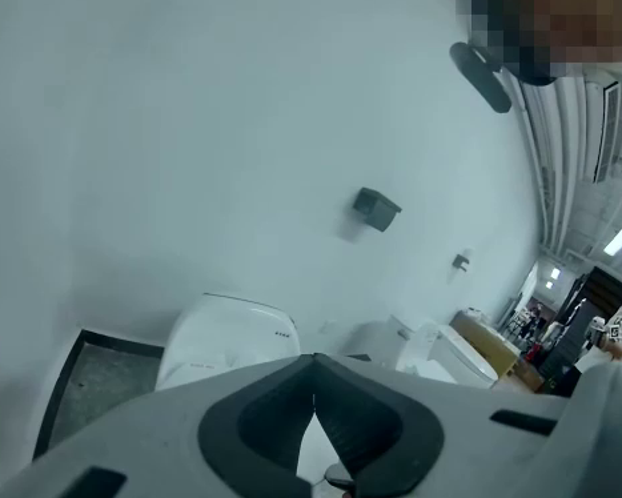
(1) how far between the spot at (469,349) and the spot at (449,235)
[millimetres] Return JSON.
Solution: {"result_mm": 1098}
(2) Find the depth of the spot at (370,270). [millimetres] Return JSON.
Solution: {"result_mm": 1065}
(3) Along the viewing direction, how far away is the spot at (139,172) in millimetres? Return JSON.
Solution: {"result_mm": 511}
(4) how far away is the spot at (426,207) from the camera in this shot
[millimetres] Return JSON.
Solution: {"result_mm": 1041}
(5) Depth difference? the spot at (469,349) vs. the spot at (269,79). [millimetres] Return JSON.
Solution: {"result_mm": 861}
